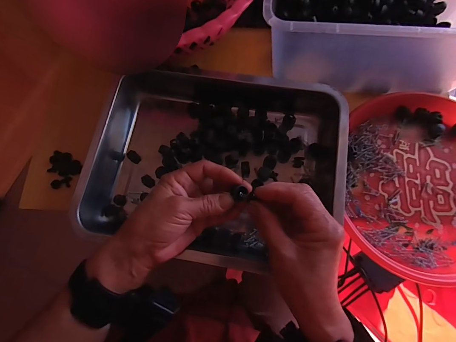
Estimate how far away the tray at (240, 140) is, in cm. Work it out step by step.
Endpoints: (79, 178), (346, 176)
True span ≈ 34.5 cm
Span in the image = √((346 - 79)² + (178 - 176)²) = 267 px
Focal length ≈ 270 px
Distance = focal length × true span / span in the image = 270 × 34.5 / 267 = 34.9 cm
